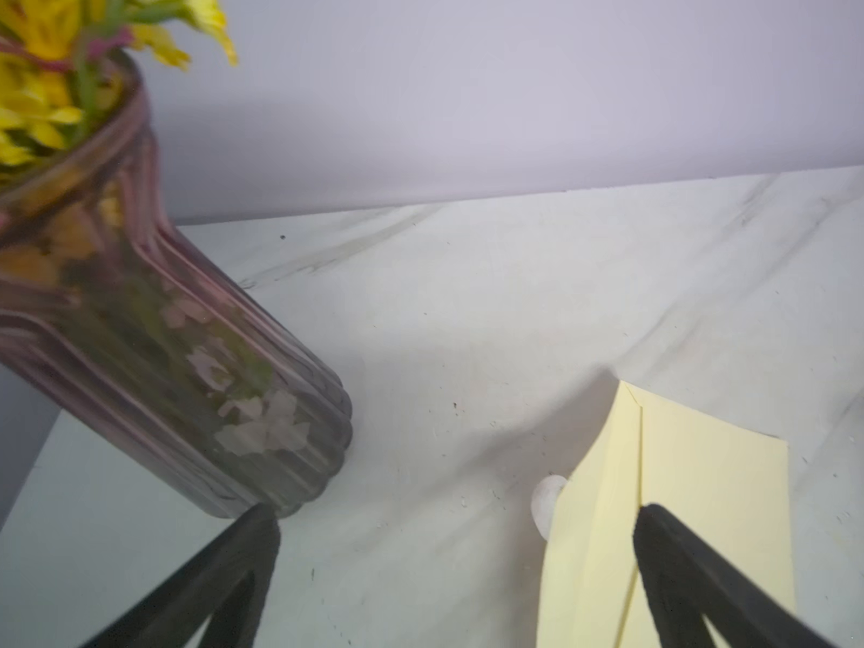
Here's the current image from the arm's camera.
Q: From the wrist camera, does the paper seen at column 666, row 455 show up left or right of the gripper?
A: Looks like right.
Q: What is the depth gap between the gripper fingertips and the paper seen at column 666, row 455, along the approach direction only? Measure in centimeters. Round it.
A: 12 centimeters or so.
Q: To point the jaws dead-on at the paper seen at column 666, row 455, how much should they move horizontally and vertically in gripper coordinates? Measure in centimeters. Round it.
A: Move the gripper 14 centimeters right and 10 centimeters down.
